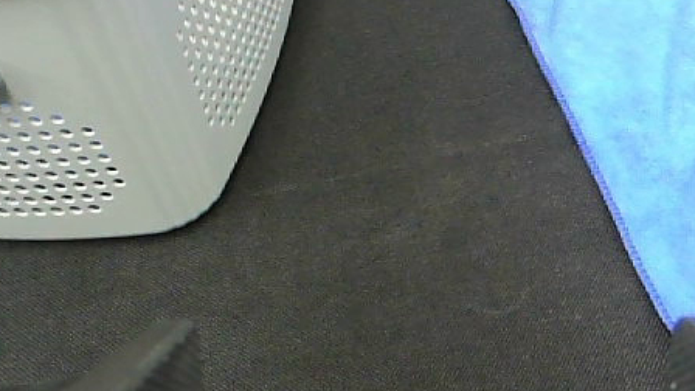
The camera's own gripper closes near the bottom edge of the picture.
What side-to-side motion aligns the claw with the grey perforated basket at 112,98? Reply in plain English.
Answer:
Probably 14.7 centimetres to the left.
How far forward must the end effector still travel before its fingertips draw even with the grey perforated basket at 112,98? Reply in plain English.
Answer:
Close to 25.0 centimetres.
